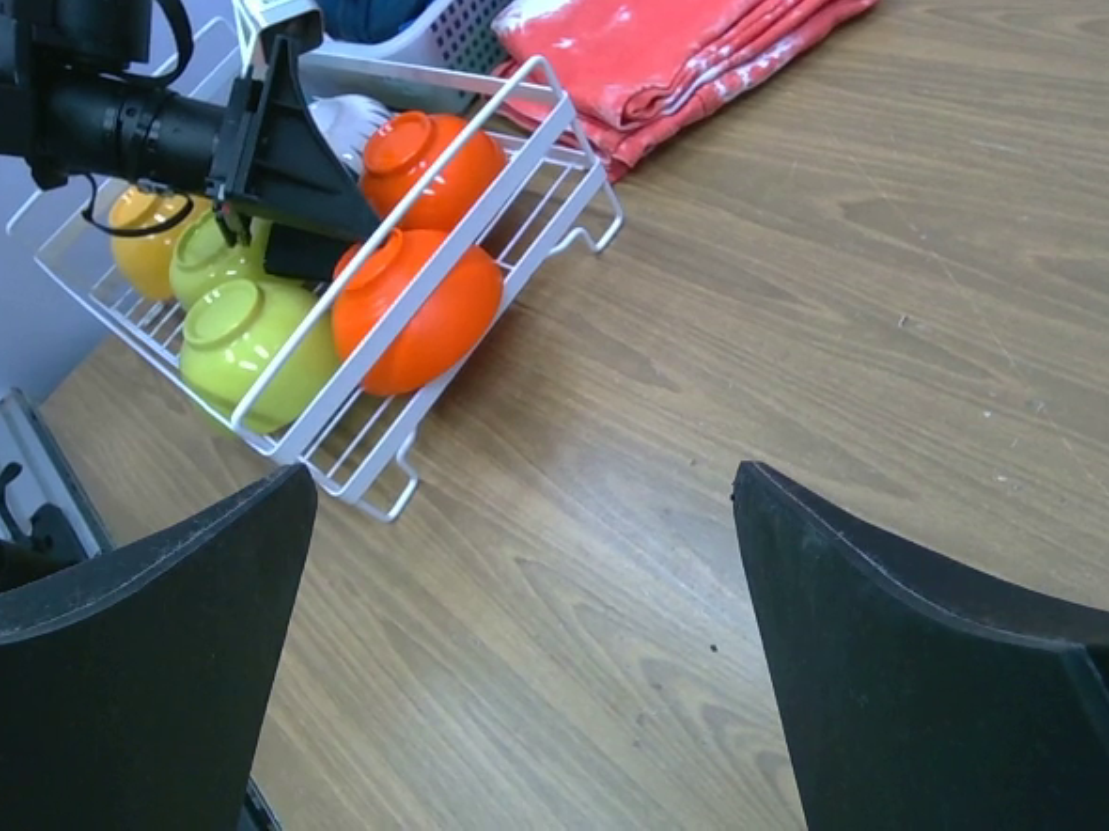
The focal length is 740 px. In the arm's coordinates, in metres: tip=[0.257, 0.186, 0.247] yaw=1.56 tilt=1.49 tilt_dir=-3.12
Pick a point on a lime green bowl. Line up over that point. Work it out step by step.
Lime green bowl: at (203, 262)
Going straight down, the gripper lands at: (739, 706)
Error right in the picture ≈ -0.305 m
Error up in the picture ≈ 0.299 m
Picture right, in the arm's axes = (cos(yaw), sin(yaw)) = (cos(1.56), sin(1.56)) = (0.011, 1.000)
Picture up, in the arm's axes = (-sin(yaw), cos(yaw)) = (-1.000, 0.011)
Move = error right · picture right + error up · picture up = -0.305 · (0.011, 1.000) + 0.299 · (-1.000, 0.011) = (-0.302, -0.302) m
New position = tip + move = (0.257, 0.186) + (-0.302, -0.302) = (-0.045, -0.116) m
Length of the move = √((-0.302)² + (-0.302)²) = 0.427 m
Lined up before the move (within 0.02 m)? 0.427 ≥ 0.02, so no
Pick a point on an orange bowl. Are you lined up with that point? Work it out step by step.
Orange bowl: at (455, 318)
Going straight down, the gripper lands at: (739, 706)
Error right in the picture ≈ -0.106 m
Error up in the picture ≈ 0.191 m
Picture right, in the arm's axes = (cos(yaw), sin(yaw)) = (cos(1.56), sin(1.56)) = (0.011, 1.000)
Picture up, in the arm's axes = (-sin(yaw), cos(yaw)) = (-1.000, 0.011)
Move = error right · picture right + error up · picture up = -0.106 · (0.011, 1.000) + 0.191 · (-1.000, 0.011) = (-0.192, -0.104) m
New position = tip + move = (0.257, 0.186) + (-0.192, -0.104) = (0.065, 0.082) m
Length of the move = √((-0.192)² + (-0.104)²) = 0.218 m
Lined up (within 0.02 m)? 0.218 ≥ 0.02, so no
